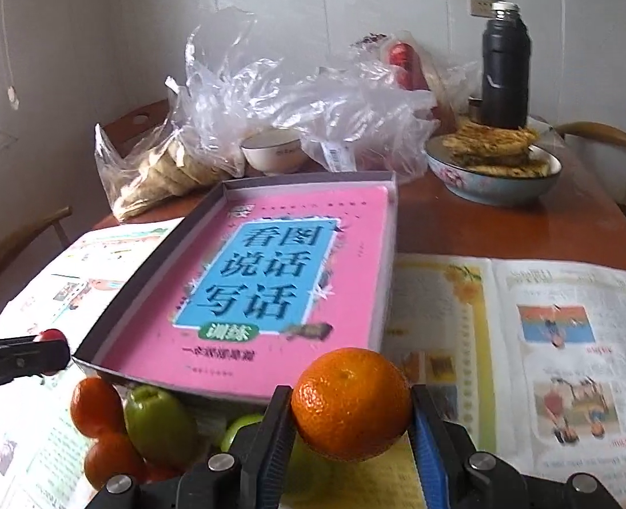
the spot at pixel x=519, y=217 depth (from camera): 35.1 cm.
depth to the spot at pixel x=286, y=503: 14.8 cm.
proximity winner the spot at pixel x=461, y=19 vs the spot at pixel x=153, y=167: The spot at pixel x=153, y=167.
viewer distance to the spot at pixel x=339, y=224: 36.3 cm.
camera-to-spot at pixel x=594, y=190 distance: 40.1 cm.
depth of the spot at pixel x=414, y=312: 25.4 cm.
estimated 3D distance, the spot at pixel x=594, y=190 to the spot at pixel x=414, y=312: 40.5 cm.
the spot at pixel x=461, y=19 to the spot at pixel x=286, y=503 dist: 124.7 cm.
